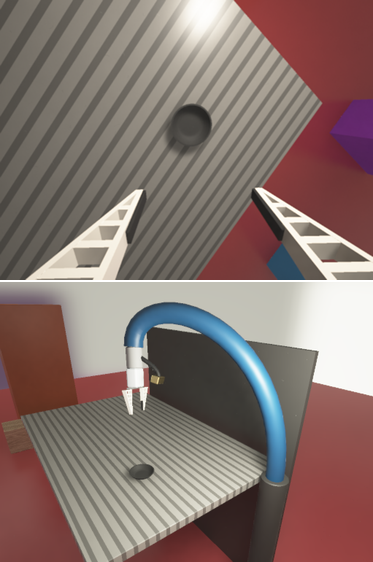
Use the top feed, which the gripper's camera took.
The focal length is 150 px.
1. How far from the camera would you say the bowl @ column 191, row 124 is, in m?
0.315 meters
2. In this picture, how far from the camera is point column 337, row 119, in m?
1.488 meters
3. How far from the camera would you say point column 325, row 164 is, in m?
1.572 meters
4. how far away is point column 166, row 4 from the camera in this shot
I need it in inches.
10.4 inches
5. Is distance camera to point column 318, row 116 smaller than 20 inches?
no
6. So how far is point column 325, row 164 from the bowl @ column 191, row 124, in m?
1.931 meters
